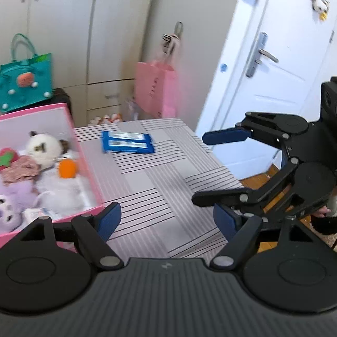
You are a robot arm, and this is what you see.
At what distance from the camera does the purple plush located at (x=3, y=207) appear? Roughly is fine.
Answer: Its depth is about 22 centimetres.
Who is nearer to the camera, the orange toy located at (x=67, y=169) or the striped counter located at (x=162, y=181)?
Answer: The orange toy is the nearer one.
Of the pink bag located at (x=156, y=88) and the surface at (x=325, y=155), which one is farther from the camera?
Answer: The pink bag located at (x=156, y=88) is more distant.
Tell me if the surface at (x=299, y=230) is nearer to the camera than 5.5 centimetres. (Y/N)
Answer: N.
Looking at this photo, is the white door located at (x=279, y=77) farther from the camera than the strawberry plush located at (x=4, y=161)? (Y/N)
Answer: Y.
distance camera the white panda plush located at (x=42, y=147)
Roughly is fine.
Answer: About 32 centimetres from the camera.
